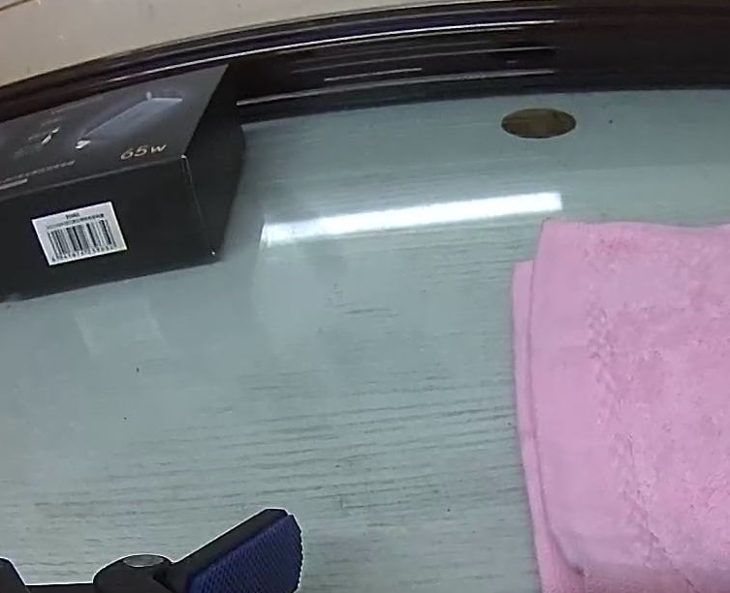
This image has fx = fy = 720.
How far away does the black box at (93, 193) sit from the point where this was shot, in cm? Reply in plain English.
The depth is 25.6 centimeters.
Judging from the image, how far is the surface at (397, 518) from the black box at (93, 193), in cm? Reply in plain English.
It's about 16.6 centimeters.
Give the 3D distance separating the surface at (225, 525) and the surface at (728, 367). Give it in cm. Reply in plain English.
Somewhere around 13.8 centimeters.
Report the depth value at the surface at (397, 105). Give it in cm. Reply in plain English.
I'd estimate 37.3 centimeters.
